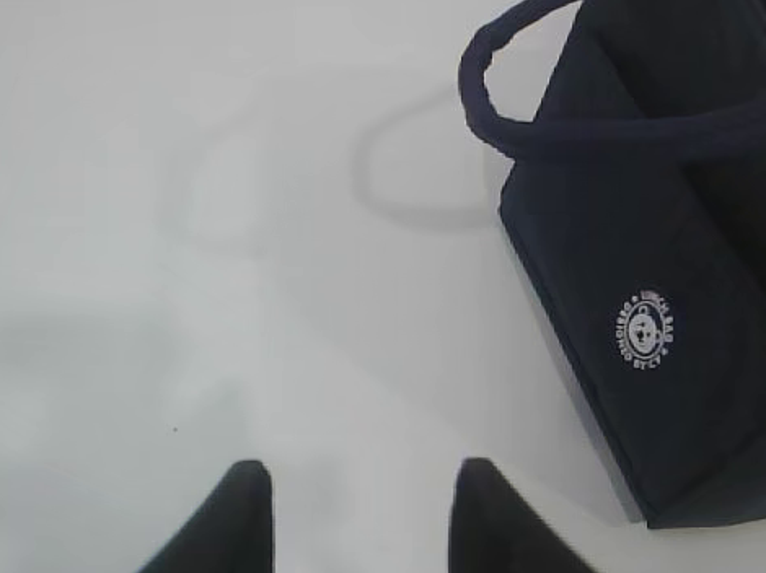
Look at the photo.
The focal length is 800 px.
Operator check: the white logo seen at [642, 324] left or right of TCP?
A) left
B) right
B
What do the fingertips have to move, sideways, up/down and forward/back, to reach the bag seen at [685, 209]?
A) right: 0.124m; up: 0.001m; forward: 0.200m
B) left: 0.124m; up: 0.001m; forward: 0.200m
A
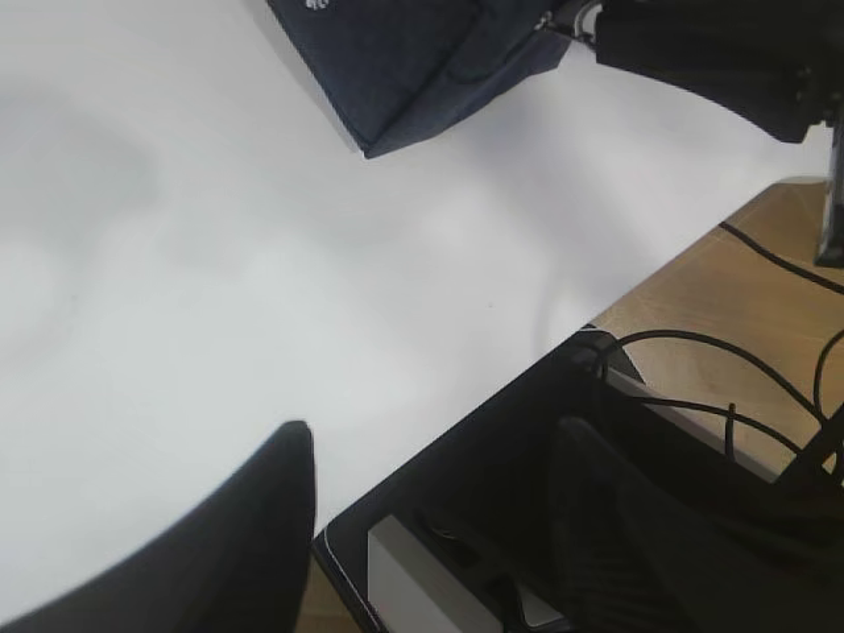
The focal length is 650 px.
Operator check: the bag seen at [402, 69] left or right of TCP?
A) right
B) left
B
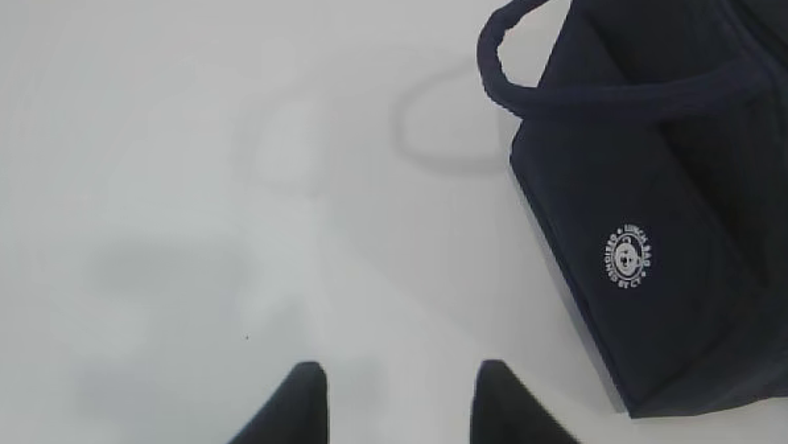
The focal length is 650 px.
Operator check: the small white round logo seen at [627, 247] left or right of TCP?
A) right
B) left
A
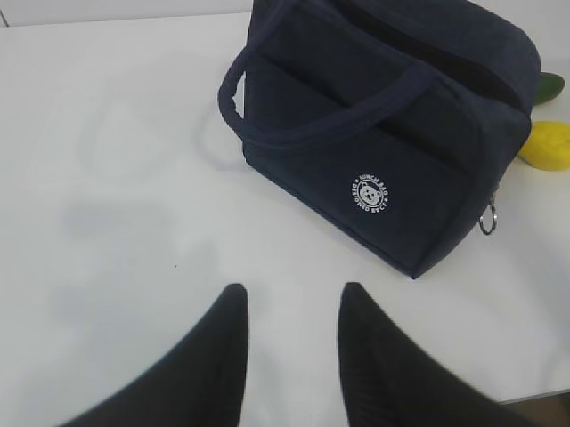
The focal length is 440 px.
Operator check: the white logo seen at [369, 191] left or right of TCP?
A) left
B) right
B
